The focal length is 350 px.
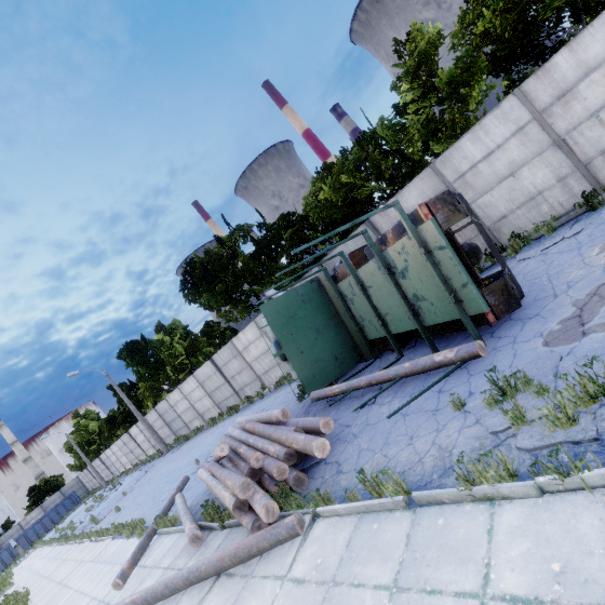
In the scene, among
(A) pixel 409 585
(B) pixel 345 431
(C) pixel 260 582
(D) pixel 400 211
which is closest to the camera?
(A) pixel 409 585

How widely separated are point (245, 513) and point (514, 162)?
11.8m

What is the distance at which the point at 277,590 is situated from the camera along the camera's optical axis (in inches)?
191

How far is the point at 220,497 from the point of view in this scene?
7813 millimetres

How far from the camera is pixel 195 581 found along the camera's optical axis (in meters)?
6.35

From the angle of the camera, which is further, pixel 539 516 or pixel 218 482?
pixel 218 482

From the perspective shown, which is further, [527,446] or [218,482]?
[218,482]

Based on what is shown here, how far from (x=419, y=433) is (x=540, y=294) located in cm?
394

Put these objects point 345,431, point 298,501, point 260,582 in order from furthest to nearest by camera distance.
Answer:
point 345,431
point 298,501
point 260,582

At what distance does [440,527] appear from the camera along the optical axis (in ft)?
13.0

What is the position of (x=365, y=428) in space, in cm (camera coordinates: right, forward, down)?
(132, 737, 265)

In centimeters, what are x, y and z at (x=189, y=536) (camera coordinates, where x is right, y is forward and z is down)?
(-253, 762, 523)

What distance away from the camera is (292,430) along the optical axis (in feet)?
27.0

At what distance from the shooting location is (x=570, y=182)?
33.3 feet

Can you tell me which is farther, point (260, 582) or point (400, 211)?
point (400, 211)

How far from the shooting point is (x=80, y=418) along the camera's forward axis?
5048 cm

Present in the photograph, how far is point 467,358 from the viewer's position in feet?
21.5

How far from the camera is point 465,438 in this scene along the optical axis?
16.3ft

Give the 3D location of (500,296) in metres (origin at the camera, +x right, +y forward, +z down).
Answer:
(3.94, 7.10, -0.12)

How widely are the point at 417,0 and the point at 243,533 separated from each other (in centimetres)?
9243

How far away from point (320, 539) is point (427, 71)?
1342 centimetres

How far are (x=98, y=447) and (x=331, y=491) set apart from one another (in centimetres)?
5573

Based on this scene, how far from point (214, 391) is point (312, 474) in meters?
18.3
